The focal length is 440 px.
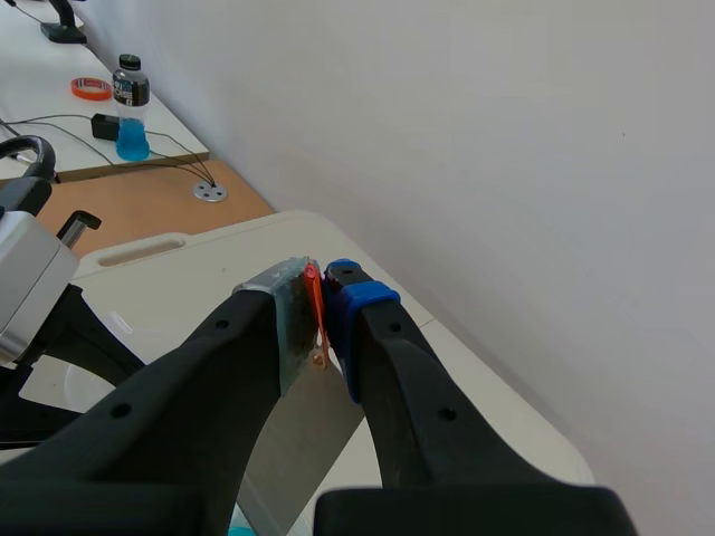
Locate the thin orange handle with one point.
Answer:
(315, 315)

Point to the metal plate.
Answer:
(298, 447)

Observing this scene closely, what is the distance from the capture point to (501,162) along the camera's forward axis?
24.07 inches

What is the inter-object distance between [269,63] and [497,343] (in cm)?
69.0

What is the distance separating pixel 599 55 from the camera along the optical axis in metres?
0.491

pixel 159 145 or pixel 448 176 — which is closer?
pixel 448 176

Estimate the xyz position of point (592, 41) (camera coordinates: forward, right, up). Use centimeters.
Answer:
(49.2, 26.0, 25.5)

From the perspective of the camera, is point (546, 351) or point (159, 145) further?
point (159, 145)

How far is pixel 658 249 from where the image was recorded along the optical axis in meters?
0.513

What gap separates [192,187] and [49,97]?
44.9 centimetres

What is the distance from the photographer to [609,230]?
1.781 feet

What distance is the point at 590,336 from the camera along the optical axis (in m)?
0.602

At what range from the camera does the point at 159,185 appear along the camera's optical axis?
970 mm

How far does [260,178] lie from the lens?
3.362 feet

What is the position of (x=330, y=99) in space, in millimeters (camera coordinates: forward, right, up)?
(795, -62, 302)

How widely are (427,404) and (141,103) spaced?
1.045 m

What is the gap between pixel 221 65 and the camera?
3.230 ft

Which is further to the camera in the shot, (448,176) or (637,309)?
(448,176)

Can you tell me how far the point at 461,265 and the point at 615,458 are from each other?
362mm
